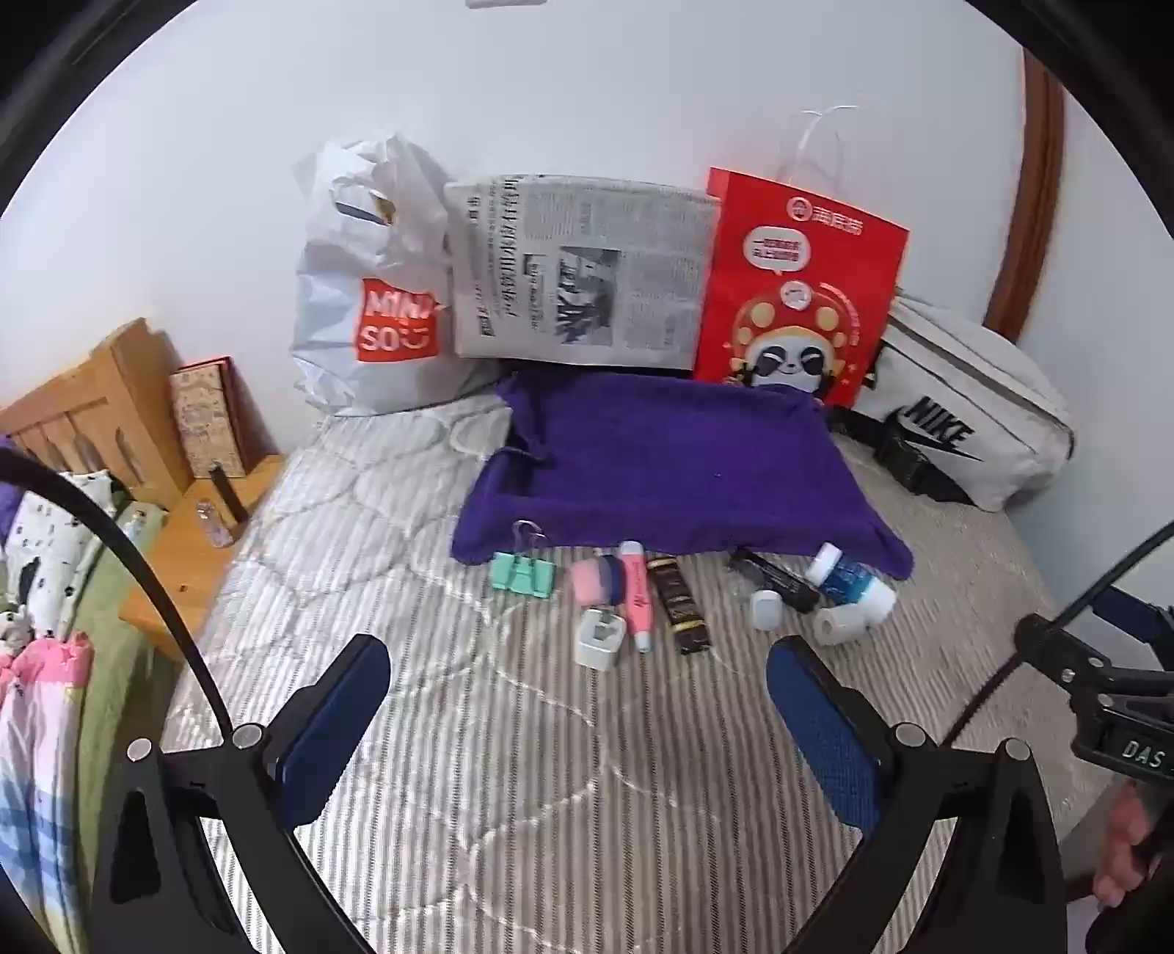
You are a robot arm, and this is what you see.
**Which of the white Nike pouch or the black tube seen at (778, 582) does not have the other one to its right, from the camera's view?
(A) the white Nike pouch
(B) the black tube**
(A)

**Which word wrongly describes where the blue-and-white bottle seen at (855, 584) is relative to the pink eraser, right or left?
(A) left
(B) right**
(A)

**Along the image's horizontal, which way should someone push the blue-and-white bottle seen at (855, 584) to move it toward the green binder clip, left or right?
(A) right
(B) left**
(B)

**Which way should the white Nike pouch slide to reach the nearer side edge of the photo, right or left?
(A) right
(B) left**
(A)

